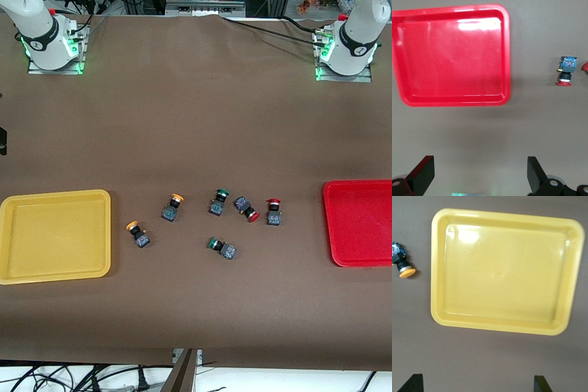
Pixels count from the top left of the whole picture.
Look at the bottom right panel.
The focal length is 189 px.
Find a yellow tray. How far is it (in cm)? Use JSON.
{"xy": [506, 327], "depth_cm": 46.9}
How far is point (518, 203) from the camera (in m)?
0.42
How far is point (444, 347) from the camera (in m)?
0.51
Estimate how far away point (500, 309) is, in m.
0.48
